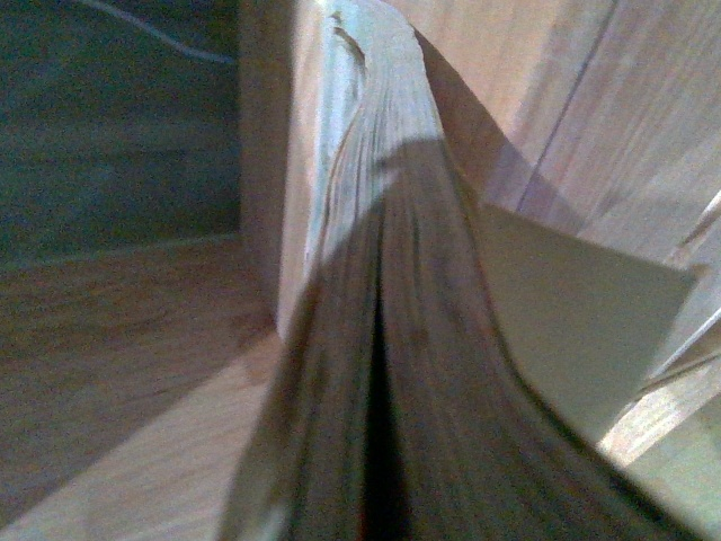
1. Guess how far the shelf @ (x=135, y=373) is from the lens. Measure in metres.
roughly 0.353 metres
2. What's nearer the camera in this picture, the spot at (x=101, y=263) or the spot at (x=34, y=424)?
the spot at (x=34, y=424)
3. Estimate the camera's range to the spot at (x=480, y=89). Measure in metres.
roughly 0.131 metres
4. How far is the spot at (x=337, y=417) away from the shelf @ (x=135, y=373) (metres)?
roughly 0.339 metres
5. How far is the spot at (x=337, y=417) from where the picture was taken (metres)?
roughly 0.068 metres
